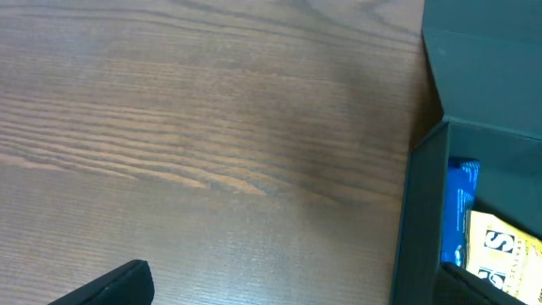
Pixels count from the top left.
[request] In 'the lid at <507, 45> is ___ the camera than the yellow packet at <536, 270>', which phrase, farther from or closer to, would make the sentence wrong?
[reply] closer to
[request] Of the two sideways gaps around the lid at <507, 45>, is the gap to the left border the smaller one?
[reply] no
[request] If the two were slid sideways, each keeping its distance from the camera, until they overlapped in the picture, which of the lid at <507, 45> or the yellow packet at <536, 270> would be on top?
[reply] the yellow packet
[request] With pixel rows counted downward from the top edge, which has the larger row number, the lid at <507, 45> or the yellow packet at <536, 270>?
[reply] the yellow packet
